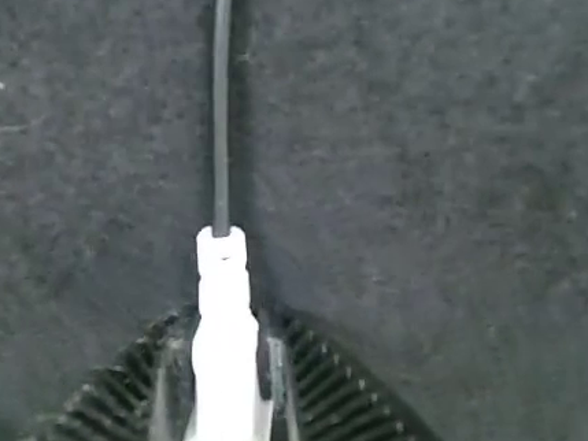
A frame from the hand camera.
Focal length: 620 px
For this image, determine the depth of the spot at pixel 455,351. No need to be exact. I'd say 12 centimetres.
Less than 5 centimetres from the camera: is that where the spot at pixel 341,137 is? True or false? false
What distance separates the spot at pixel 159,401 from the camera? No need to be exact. Around 10 centimetres.
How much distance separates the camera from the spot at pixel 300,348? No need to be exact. Depth: 11 centimetres.
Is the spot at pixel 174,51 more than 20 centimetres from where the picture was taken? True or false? false
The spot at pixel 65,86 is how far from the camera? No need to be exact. Approximately 10 centimetres.
